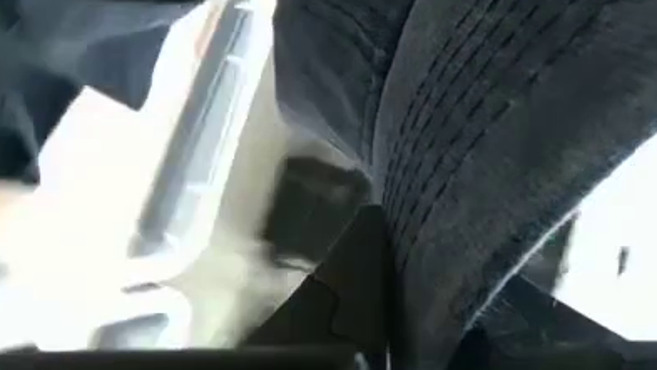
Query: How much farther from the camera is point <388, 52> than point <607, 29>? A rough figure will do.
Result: 5cm
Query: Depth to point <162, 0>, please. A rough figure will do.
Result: 26cm
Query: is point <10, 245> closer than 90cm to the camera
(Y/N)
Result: Y
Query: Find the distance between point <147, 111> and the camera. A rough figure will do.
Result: 49cm
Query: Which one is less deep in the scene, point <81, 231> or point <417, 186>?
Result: Point <417, 186>
